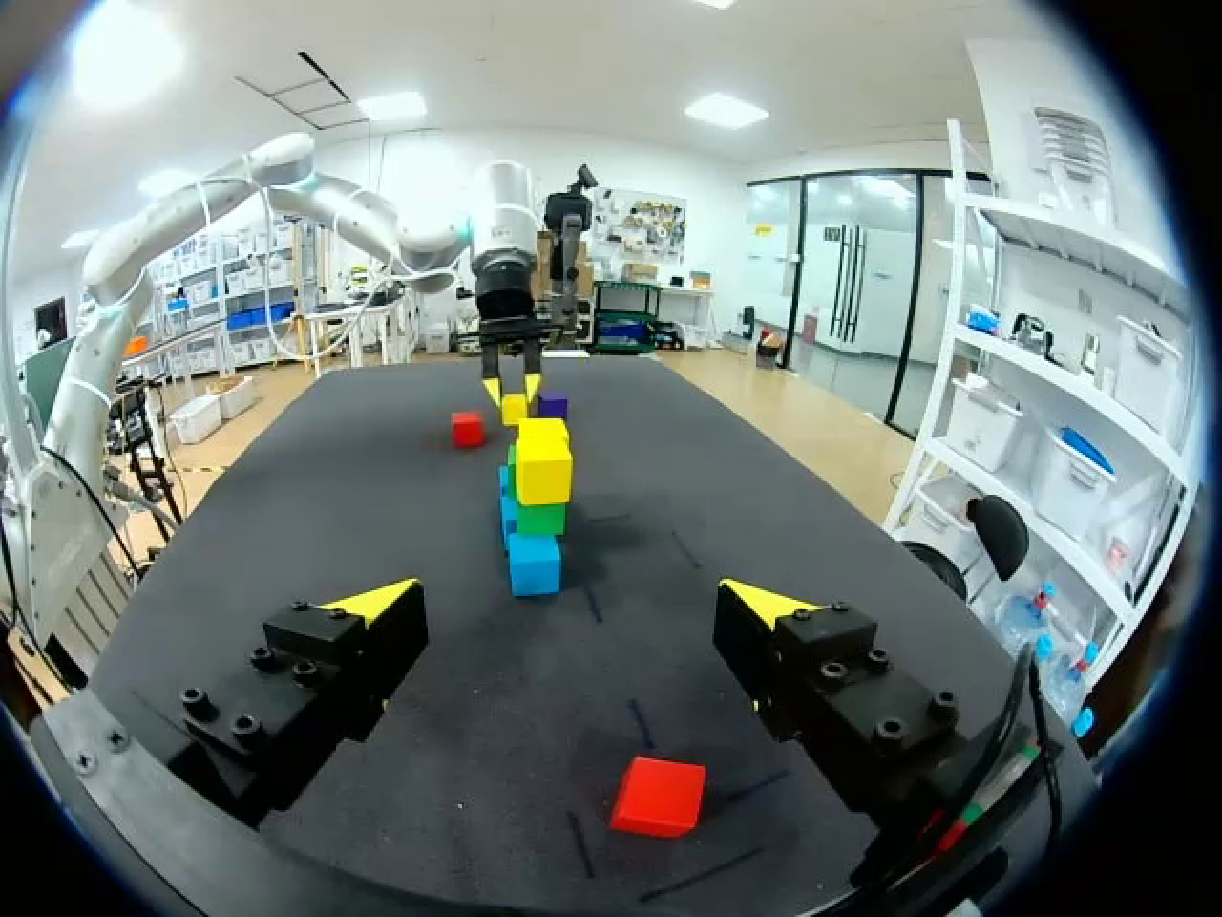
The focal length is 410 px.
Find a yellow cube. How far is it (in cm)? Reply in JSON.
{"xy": [545, 459], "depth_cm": 22.6}
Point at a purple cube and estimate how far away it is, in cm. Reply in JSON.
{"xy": [554, 405], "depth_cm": 49.7}
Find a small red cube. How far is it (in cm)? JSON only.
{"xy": [468, 421], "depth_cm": 42.2}
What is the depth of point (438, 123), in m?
3.001
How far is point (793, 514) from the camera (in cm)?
33.7
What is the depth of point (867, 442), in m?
2.428
